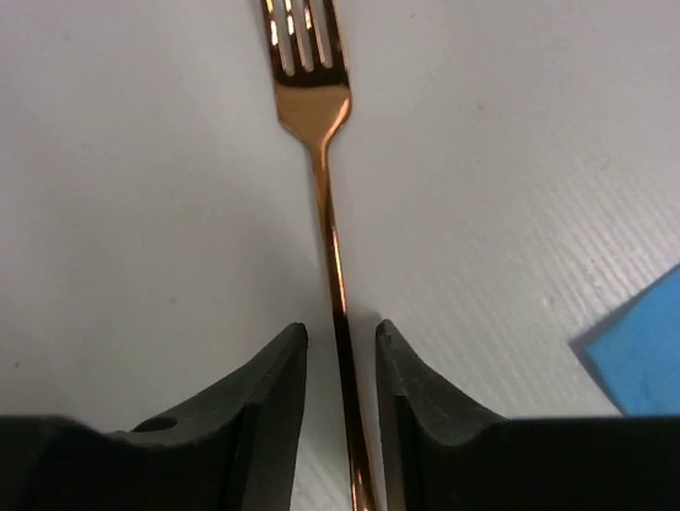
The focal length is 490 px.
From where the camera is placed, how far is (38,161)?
16.0cm

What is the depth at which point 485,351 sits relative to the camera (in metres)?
0.144

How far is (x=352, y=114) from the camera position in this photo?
0.486ft

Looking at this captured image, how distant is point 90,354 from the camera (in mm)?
159

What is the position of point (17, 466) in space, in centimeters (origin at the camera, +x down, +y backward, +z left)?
(1.4, -3.2, 2.1)

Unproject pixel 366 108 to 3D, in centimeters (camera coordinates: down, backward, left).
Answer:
(-4.4, -14.8, -0.8)

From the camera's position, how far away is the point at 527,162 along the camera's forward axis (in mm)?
142

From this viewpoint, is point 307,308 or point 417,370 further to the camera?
point 307,308

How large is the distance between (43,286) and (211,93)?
8.4cm

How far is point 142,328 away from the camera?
0.157 meters

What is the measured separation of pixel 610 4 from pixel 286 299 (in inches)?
5.08

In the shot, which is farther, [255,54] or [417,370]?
[255,54]

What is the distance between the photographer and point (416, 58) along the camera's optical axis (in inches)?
5.73

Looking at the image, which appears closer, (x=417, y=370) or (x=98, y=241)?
(x=417, y=370)

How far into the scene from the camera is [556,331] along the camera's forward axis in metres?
0.141

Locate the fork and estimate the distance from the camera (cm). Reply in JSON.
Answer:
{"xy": [309, 96], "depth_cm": 14.7}

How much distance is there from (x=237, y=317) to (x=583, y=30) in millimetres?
134

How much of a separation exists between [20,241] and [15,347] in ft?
0.115
